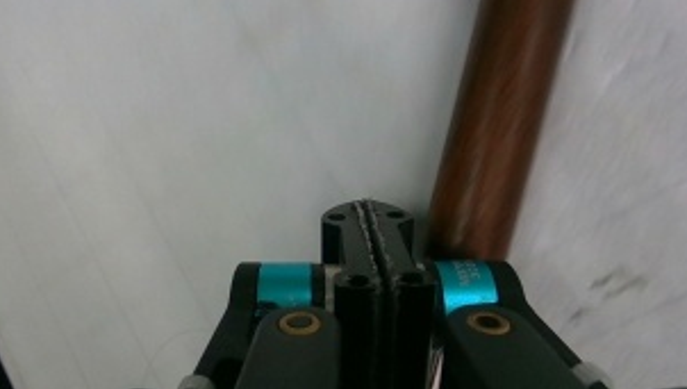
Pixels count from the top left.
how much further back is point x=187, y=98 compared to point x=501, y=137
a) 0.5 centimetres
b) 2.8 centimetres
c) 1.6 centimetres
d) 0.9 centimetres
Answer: b) 2.8 centimetres
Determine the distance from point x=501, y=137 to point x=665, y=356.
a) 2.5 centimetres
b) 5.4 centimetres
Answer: b) 5.4 centimetres
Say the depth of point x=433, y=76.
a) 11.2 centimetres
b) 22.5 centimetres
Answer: a) 11.2 centimetres
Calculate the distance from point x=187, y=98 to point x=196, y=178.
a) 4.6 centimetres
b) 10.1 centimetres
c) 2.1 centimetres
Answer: c) 2.1 centimetres
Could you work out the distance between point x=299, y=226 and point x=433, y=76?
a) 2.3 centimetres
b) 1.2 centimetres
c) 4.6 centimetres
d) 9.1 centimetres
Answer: c) 4.6 centimetres
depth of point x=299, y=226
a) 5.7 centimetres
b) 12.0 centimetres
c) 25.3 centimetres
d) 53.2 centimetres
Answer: b) 12.0 centimetres
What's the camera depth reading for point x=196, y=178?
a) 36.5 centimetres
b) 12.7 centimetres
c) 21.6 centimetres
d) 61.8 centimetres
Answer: b) 12.7 centimetres
